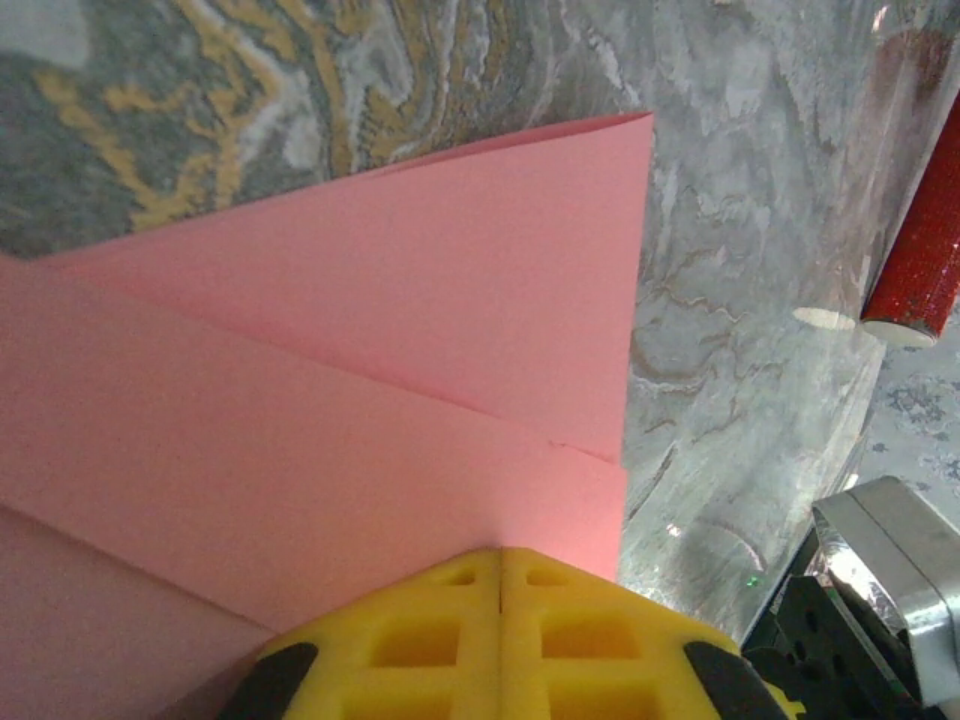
Operator: In the eye-in-hand camera, how far vertically is the pink paper sheet at (465,276) from the gripper's approach line (millimetres)? Tell me briefly.
Robot: Estimate: 50 millimetres up.
Operator: How far ahead of your fingertips is the red glittery rod, counting only the way the gripper faces (millimetres)? Tell me briefly.
Robot: Still 239 millimetres.
Operator: For alignment with the red glittery rod, is a rightward move of the end effector required?
Robot: yes
Operator: How far left or right should I steer the arm to line up with the pink paper sheet at (465,276) (millimetres)? Tell me briefly.
Robot: About 4 millimetres to the left.
